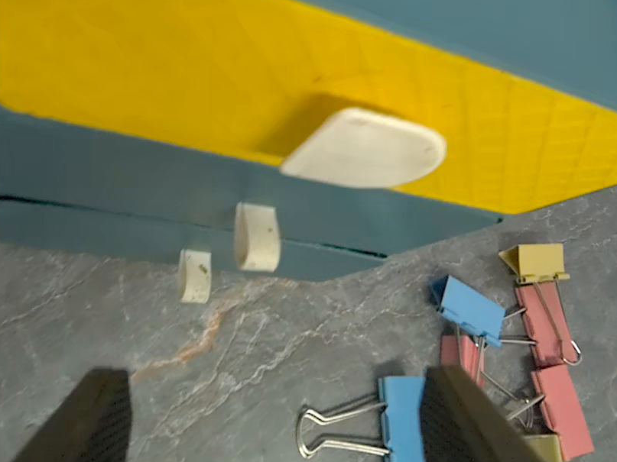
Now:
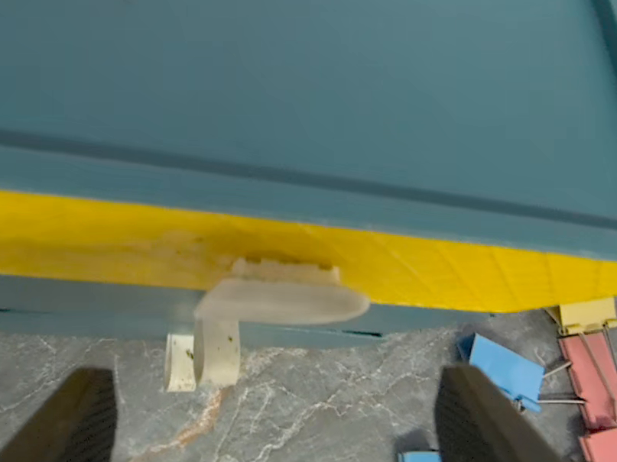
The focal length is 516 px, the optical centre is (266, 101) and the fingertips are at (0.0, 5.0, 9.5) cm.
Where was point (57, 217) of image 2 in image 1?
[217, 30]
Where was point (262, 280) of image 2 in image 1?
[372, 119]
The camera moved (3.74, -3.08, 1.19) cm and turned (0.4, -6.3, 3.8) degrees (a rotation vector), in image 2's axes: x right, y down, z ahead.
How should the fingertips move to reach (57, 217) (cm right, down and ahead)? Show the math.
Same point in image 1: (217, 30)
Lens distortion: small
With the camera's turn undone = (217, 30) rotated by (-0.4, 6.3, -3.8) degrees = (269, 36)
Disparity in x = 269 - 57 = 212 px
Pixels from centre = 269 - 266 = 3 px
Depth = (focal length * move right - pixels from centre * move ahead) / disparity = (516 * 3.74 - 3 * 1.19) / 212 = (1929.84 - 3.57) / 212 = 1926.27 / 212 = 9.1 cm
Right of the camera = (x - centre x) * depth / focal length = (57 - 266) * 9.1 / 516 = -3.7 cm
Down from the camera = (y - centre y) * depth / focal length = (217 - 101) * 9.1 / 516 = 2.0 cm
From the fingertips = (right, down, depth) - fingertips = (-3.7, 2.0, 9.1) - (0.0, 5.0, 9.5) = (-3.7, -3.0, -0.4) cm
Between the fingers? no
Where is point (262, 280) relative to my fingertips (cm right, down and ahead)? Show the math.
Same point in image 1: (372, 119)
Lens distortion: small
With the camera's turn undone = (372, 119) rotated by (-0.4, 6.3, -3.8) degrees = (434, 114)
Disparity in x = 434 - 262 = 172 px
Pixels from centre = 434 - 266 = 168 px
Depth = (focal length * move right - pixels from centre * move ahead) / disparity = (516 * 3.74 - 168 * 1.19) / 172 = (1929.84 - 199.92) / 172 = 1729.92 / 172 = 10.1 cm
Right of the camera: about -0.1 cm
Down from the camera: about 3.3 cm
From the fingertips = (right, down, depth) - fingertips = (-0.1, 3.3, 10.1) - (0.0, 5.0, 9.5) = (-0.1, -1.7, 0.6) cm
Between the fingers? maybe
